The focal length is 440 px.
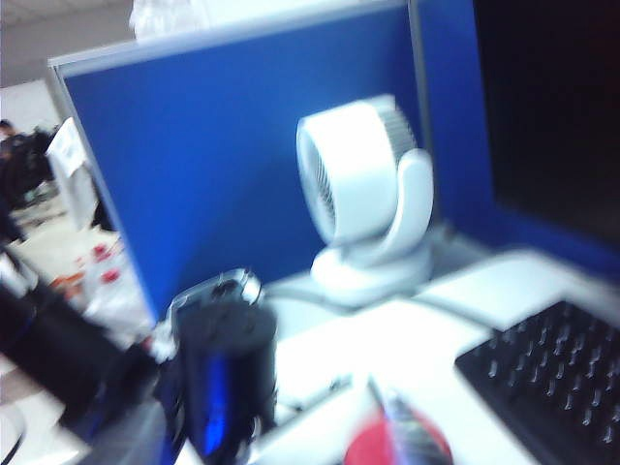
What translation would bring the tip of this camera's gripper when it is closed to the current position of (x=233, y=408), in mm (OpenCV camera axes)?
(-39, 68, 166)

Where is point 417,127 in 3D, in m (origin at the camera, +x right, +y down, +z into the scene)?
(0.199, -0.203, 0.865)

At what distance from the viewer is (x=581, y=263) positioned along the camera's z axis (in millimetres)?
593

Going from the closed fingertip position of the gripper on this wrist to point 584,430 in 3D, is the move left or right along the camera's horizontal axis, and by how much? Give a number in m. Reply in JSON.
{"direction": "right", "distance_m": 0.219}

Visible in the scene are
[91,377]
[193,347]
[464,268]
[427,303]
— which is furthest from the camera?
[464,268]

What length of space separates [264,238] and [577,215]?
0.538 metres

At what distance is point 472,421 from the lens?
1.325 ft

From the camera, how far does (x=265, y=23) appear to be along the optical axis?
2.364ft

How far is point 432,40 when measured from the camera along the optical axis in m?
0.764

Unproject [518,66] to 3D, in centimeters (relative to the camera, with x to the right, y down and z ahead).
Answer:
(17.9, -14.6, 39.2)

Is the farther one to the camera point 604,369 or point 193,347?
point 604,369

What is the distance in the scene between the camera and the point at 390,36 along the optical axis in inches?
31.35

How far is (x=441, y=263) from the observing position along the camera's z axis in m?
0.786

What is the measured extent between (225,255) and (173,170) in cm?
17.6

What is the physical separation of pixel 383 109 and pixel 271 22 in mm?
242

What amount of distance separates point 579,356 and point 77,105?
2.374 ft

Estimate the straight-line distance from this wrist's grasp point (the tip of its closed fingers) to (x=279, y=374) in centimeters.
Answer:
44.8

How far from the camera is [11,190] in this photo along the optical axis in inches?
158.27

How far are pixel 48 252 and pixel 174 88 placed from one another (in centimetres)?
300.9

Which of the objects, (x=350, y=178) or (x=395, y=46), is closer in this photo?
(x=350, y=178)

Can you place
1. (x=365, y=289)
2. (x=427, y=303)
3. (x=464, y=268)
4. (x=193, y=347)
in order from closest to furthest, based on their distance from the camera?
(x=193, y=347) → (x=427, y=303) → (x=365, y=289) → (x=464, y=268)

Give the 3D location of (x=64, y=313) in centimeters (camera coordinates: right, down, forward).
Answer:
(-21.2, 6.9, 37.4)

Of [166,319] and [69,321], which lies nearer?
[69,321]

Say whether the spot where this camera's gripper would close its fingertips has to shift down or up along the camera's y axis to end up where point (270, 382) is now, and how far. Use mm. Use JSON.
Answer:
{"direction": "down", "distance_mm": 58}

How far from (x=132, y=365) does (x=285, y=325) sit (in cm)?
36.5

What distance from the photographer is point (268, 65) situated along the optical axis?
2.422ft

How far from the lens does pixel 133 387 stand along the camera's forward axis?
1.199 ft
